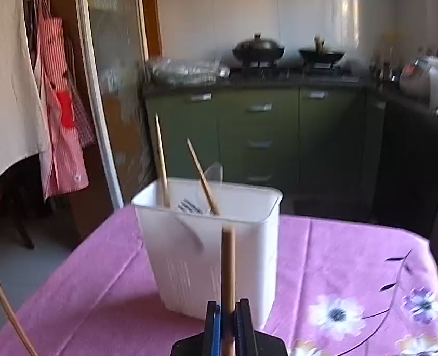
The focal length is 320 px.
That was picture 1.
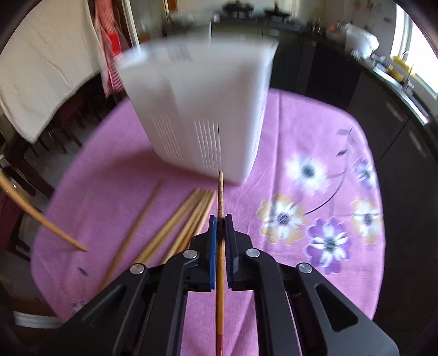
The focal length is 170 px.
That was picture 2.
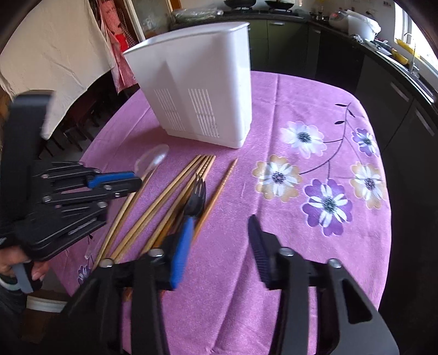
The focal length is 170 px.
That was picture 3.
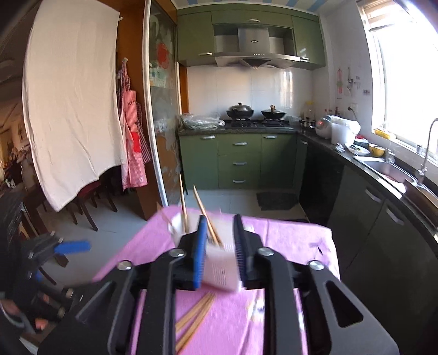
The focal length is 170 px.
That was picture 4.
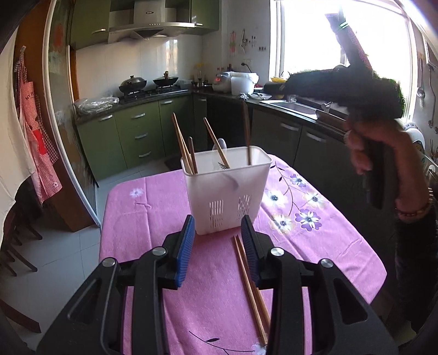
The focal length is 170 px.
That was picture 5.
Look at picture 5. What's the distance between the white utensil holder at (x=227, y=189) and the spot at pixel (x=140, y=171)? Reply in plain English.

Roughly 1.78 m in a straight line.

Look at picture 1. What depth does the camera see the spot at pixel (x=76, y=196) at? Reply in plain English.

Roughly 1.46 m from the viewpoint.

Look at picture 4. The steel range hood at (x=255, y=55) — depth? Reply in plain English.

Its depth is about 1.40 m.

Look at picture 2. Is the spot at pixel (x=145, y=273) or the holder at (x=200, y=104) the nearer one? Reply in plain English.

The spot at pixel (x=145, y=273) is closer.

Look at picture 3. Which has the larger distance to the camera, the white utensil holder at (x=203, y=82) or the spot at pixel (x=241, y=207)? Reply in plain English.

the spot at pixel (x=241, y=207)

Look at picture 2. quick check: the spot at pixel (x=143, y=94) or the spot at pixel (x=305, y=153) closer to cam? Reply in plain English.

Pretty sure it's the spot at pixel (x=143, y=94).

